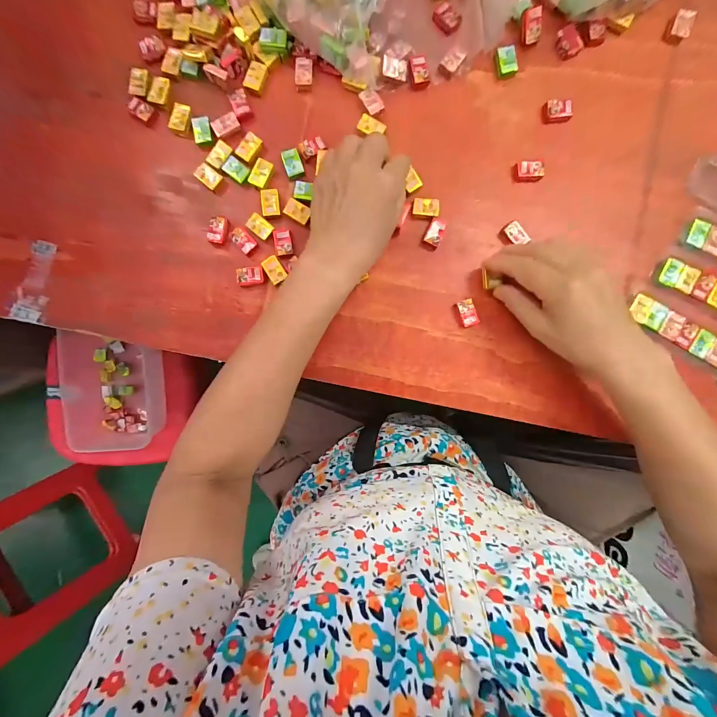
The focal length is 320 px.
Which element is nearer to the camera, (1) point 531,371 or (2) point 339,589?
(2) point 339,589

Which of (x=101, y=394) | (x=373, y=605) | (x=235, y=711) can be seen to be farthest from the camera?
(x=101, y=394)

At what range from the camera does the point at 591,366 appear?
0.254 m

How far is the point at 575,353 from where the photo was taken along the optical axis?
0.255 meters

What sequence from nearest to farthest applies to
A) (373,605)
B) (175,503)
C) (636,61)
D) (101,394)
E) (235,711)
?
(235,711)
(373,605)
(175,503)
(636,61)
(101,394)

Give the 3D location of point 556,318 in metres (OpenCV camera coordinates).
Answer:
(0.157, -0.032, 0.252)

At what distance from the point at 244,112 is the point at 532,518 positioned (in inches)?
17.60

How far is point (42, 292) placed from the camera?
32.9 cm

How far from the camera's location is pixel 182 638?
0.155 m

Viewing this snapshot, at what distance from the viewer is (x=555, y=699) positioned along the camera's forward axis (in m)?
0.146

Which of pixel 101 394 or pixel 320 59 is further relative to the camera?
pixel 101 394

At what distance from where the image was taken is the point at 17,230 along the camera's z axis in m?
0.323

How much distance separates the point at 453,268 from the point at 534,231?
88mm

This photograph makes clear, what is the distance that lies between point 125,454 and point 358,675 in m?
0.747

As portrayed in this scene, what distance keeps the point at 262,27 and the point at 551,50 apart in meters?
0.279

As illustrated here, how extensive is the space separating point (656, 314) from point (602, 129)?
18.9cm

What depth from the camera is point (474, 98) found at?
0.317 m

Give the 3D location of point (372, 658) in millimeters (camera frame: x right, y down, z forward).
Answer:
(7, 145, 154)

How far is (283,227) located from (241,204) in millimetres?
49

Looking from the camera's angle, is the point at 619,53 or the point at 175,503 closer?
the point at 175,503

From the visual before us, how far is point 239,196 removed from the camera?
0.318 metres

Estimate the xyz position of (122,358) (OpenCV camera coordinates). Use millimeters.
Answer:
(-457, 0, 618)

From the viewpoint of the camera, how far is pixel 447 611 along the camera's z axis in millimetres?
176
